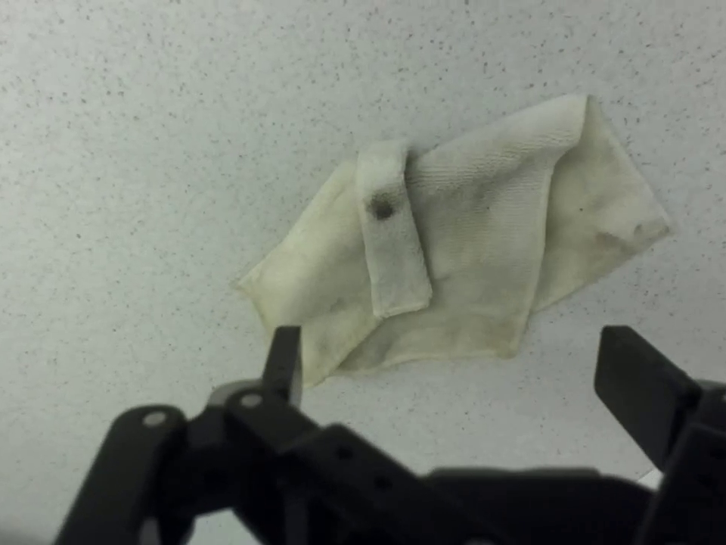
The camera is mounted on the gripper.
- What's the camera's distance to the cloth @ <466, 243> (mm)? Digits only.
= 317
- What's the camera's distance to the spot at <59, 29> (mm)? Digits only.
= 267
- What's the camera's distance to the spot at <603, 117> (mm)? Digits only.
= 286
